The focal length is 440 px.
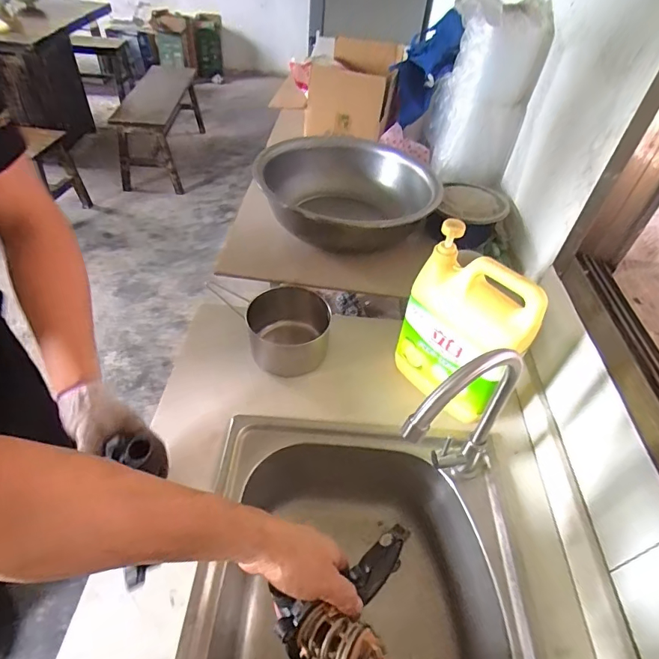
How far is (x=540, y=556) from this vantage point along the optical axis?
0.597 m

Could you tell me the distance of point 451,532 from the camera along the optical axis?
654 mm

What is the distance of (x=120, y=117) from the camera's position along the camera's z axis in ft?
7.676

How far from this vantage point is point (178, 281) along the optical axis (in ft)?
6.878

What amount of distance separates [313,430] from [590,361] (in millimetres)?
408

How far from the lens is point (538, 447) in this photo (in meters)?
0.665

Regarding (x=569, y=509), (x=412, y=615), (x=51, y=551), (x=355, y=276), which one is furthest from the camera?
(x=355, y=276)

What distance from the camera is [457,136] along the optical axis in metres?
0.979

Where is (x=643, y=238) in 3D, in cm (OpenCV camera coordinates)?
(48.3, -14.0, 67.1)

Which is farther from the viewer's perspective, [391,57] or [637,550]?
[391,57]

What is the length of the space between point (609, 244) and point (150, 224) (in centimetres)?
233.9

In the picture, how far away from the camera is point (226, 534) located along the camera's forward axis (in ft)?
1.179

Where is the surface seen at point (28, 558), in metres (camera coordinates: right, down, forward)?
(-0.205, 0.156, 0.297)

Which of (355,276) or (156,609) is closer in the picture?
(156,609)

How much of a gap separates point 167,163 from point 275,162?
183.1 cm

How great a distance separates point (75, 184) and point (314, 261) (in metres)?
1.902

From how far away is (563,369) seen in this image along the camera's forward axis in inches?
25.62

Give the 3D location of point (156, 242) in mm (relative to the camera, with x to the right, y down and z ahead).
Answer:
(-912, -461, 2305)

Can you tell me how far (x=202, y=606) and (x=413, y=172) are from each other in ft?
2.873

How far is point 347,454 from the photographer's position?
2.259ft

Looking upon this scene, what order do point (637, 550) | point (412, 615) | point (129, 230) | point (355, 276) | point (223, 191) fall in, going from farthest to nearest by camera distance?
point (223, 191) > point (129, 230) > point (355, 276) > point (412, 615) > point (637, 550)

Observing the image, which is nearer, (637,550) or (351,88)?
(637,550)

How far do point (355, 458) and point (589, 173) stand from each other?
577 millimetres
